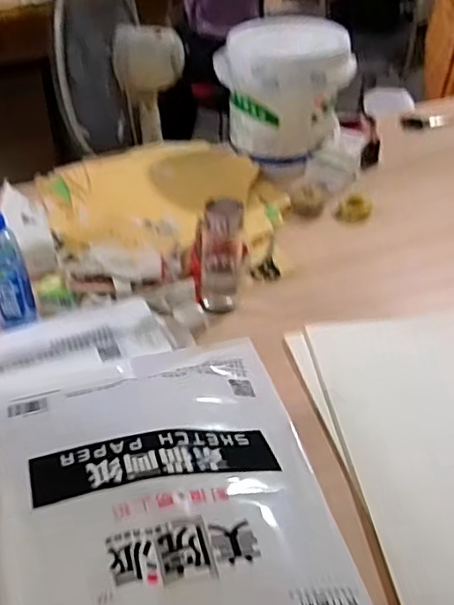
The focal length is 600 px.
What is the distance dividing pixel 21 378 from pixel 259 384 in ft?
1.096

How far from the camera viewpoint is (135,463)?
0.616 m

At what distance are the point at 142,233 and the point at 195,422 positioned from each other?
21.14 inches

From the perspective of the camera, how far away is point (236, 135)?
4.605 feet

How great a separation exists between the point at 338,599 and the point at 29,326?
0.612 m

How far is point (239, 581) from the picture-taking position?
528 mm

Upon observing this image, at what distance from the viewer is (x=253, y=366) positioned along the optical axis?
0.824 metres

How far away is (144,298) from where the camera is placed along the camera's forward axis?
1006 millimetres

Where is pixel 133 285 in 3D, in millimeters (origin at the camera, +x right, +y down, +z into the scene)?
(-163, -23, 1016)

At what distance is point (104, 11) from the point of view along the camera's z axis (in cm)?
140.3

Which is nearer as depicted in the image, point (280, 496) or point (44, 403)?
point (280, 496)

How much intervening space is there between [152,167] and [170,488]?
92.5 centimetres

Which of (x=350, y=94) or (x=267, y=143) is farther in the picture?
(x=350, y=94)

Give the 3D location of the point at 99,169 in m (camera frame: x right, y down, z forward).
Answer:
(-0.290, -0.282, 1.356)

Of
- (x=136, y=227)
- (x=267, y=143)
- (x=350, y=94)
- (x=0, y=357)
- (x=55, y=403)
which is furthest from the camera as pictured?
(x=350, y=94)

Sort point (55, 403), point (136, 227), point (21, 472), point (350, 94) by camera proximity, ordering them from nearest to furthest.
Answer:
point (21, 472) → point (55, 403) → point (136, 227) → point (350, 94)

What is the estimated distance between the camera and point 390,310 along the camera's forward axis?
1.058m

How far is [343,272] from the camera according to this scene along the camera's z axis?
43.18 inches

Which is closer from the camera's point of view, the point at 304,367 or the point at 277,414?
the point at 277,414

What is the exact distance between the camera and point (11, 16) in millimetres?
2334

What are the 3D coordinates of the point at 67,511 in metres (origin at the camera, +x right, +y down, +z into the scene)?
(-0.162, 0.213, 0.563)

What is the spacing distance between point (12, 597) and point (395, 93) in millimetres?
1767

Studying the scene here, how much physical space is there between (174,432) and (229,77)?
0.884 metres
